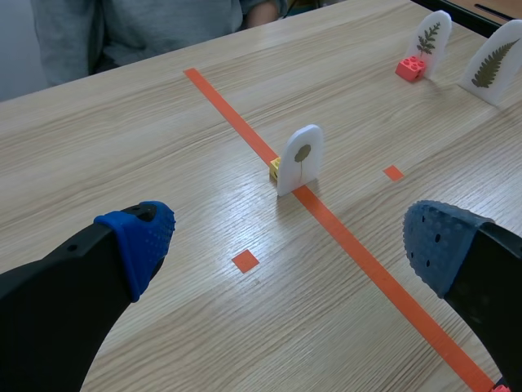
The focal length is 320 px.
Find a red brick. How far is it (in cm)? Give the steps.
Pixel: (412, 69)
Opposite edges: (399, 62), (423, 74)
Apparent size = √((423 − 399)² + (74 − 62)²) = 27 px
True size ≈ 4.2 cm
Depth = focal length × true size / apparent size = 320 × 4.2 / 27 = 49.8 cm
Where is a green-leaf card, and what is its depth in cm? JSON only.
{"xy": [430, 39], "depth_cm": 46.1}
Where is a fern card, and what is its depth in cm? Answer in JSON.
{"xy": [493, 62], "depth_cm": 43.4}
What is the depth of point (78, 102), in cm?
43.6
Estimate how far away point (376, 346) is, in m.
0.27
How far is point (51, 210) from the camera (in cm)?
33.9
